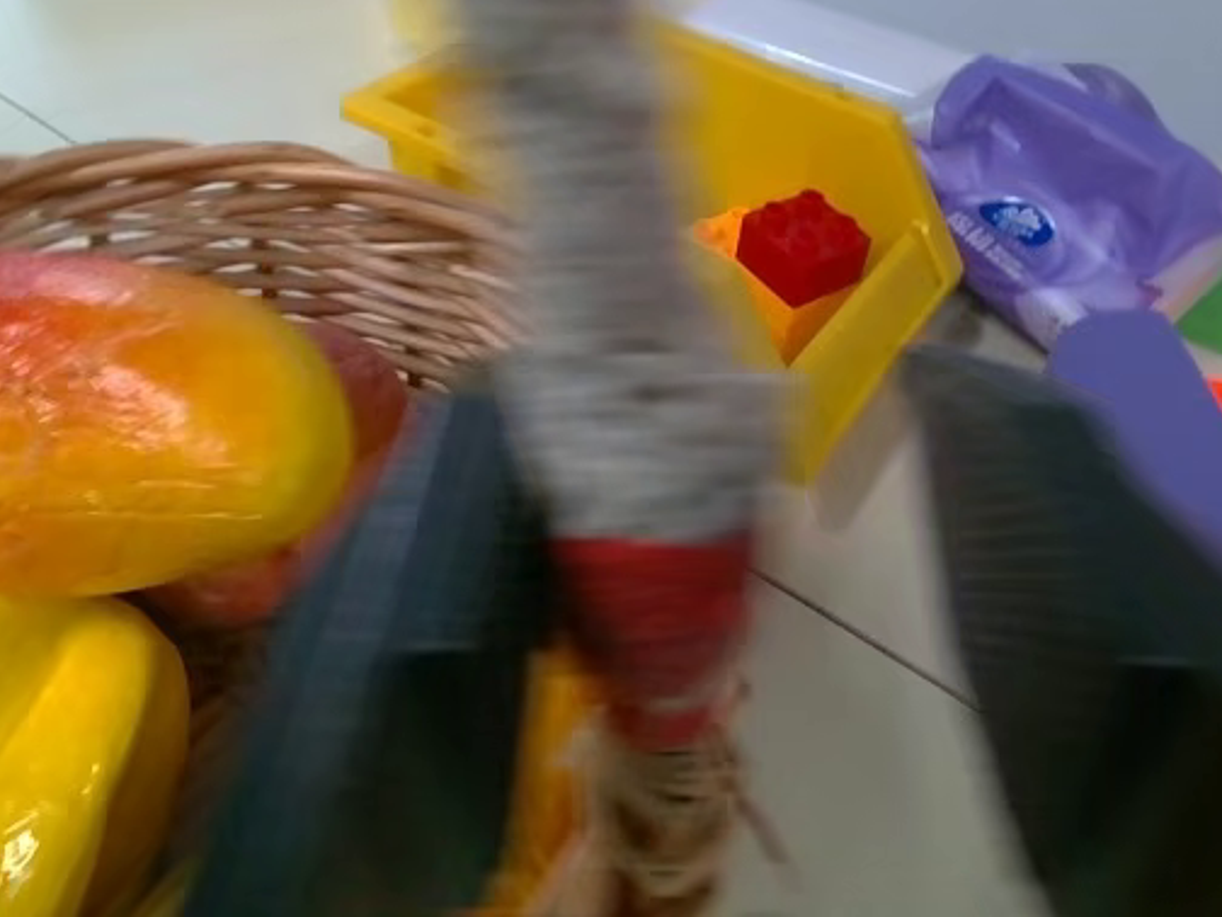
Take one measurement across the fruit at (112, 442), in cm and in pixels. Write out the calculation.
True size: about 5.7 cm
Endpoints: (112, 260), (112, 590)
Apparent size = 590 - 260 = 330 px
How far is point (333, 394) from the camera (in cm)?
16.5
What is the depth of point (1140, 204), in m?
0.347
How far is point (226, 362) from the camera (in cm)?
15.6
